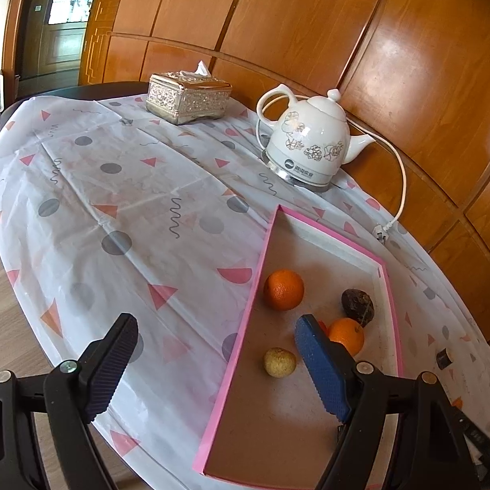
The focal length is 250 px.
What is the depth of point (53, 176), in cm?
26.3
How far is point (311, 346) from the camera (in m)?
0.10
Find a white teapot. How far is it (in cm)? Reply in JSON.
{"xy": [310, 144], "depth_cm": 37.4}
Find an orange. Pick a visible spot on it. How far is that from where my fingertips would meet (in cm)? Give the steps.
Where the fingertips would meet: pixel (215, 313), depth ≈ 13.1 cm
Orange: pixel (283, 291), depth ≈ 20.8 cm
Ahead = object depth − fingertip depth = 20.8 − 13.1 = 7.7 cm
Right of the fingertips ≈ 5.9 cm
Down from the fingertips ≈ 0.2 cm
Total distance = √(ahead² + right² + down²) = √(7.7² + 5.9² + 0.2²) = 9.7 cm
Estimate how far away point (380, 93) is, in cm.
35.7
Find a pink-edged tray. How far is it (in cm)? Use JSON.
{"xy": [270, 434], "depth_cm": 14.7}
